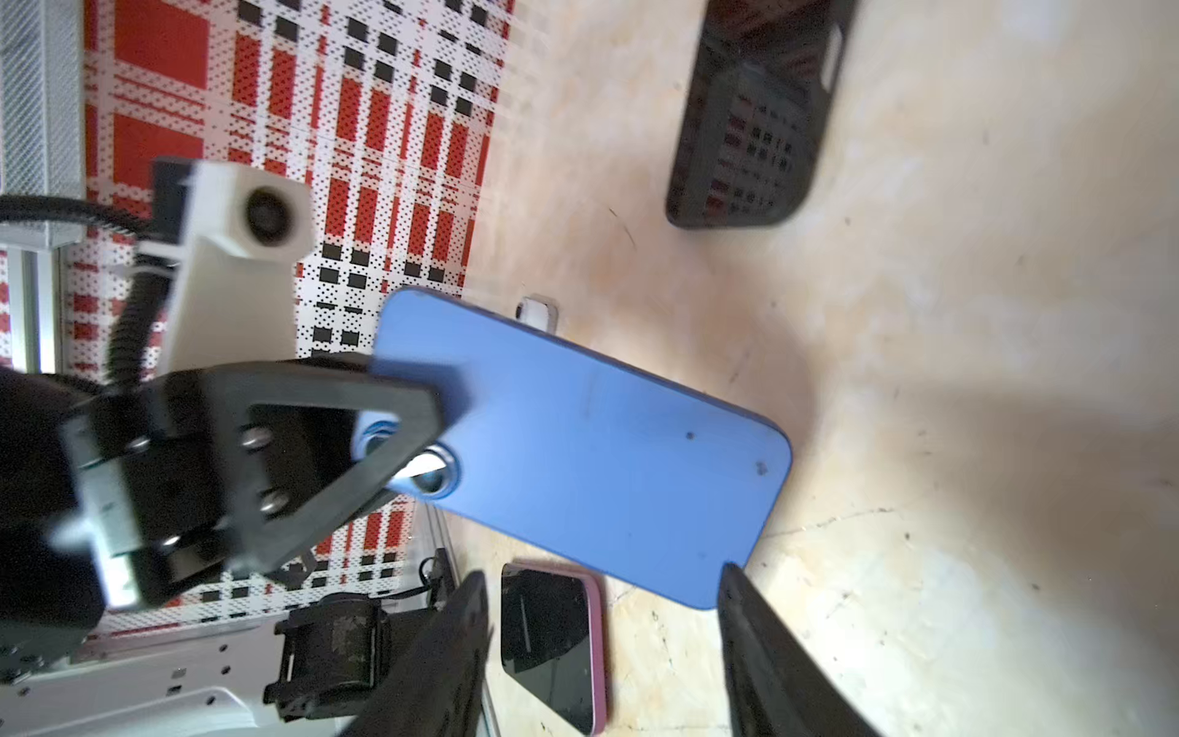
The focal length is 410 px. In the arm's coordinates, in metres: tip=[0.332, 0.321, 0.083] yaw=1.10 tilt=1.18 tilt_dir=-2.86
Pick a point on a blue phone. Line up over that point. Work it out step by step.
Blue phone: pixel (575, 459)
Going straight down, the gripper lands at: (809, 559)
Offset right in the picture ~ -0.034 m
Offset up in the picture ~ 0.030 m
Picture right, in the arm's axes = (cos(yaw), sin(yaw)) = (cos(1.10), sin(1.10)) = (0.454, 0.891)
Picture up, in the arm's axes = (-sin(yaw), cos(yaw)) = (-0.891, 0.454)
Move = offset right * picture right + offset up * picture up = -0.034 * (0.454, 0.891) + 0.030 * (-0.891, 0.454) = (-0.042, -0.017) m
New position = tip + move = (0.332, 0.321) + (-0.042, -0.017) = (0.290, 0.304) m
Distance to move = sqrt((-0.042)**2 + (-0.017)**2) = 0.045 m
Lined up to begin with (within 0.02 m)? 0.045 >= 0.02, so no
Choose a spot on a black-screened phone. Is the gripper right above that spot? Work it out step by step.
Black-screened phone: pixel (551, 637)
Going straight down, the gripper lands at: (809, 559)
Offset right in the picture ~ -0.172 m
Offset up in the picture ~ -0.063 m
Picture right, in the arm's axes = (cos(yaw), sin(yaw)) = (cos(1.10), sin(1.10)) = (0.454, 0.891)
Picture up, in the arm's axes = (-sin(yaw), cos(yaw)) = (-0.891, 0.454)
Move = offset right * picture right + offset up * picture up = -0.172 * (0.454, 0.891) + (-0.063) * (-0.891, 0.454) = (-0.022, -0.182) m
New position = tip + move = (0.332, 0.321) + (-0.022, -0.182) = (0.310, 0.139) m
Distance to move = sqrt((-0.022)**2 + (-0.182)**2) = 0.183 m
Lined up (within 0.02 m)? 0.183 >= 0.02, so no
